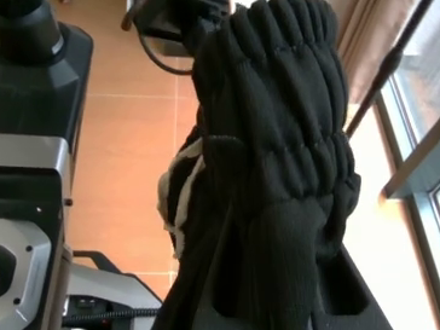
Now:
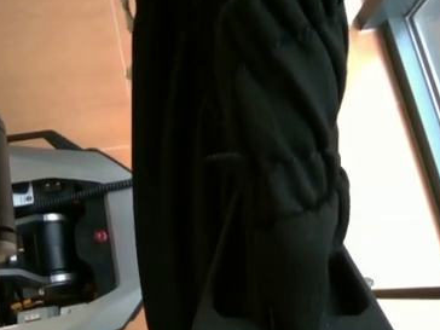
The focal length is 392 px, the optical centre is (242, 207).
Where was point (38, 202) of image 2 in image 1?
[70, 315]
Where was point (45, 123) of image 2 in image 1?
[94, 242]
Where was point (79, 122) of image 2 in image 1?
[123, 245]
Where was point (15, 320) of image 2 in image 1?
out of view
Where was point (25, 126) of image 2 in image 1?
[77, 242]
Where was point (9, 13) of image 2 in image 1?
[89, 148]
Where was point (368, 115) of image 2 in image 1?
[390, 276]
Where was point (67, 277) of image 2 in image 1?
out of view
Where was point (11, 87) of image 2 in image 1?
[74, 207]
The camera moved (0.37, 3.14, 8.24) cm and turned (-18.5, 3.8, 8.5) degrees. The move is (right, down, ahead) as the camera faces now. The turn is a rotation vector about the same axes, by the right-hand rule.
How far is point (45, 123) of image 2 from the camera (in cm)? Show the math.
Match in image 1: (94, 242)
Lens distortion: small
Corrected for the turn = (94, 242) rotated by (18.5, -3.8, -8.5) degrees = (58, 138)
Shift in y = 138 - 123 = 15 px
Pixels from centre = 138 - 207 = -69 px
Depth = (focal length * move down - pixels from centre * move ahead) / shift = (392 * 3.14 - (-69) * 8.24) / 15 = (1230.88 - (-568.56)) / 15 = 1799.44 / 15 = 120.0 cm
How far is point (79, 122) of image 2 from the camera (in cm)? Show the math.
Match in image 1: (123, 245)
Lens distortion: small
Corrected for the turn = (123, 245) rotated by (18.5, -3.8, -8.5) degrees = (90, 137)
Shift in y = 137 - 122 = 15 px
Pixels from centre = 137 - 207 = -70 px
Depth = (focal length * move down - pixels from centre * move ahead) / shift = (392 * 3.14 - (-70) * 8.24) / 15 = (1230.88 - (-576.8)) / 15 = 1807.68 / 15 = 120.5 cm
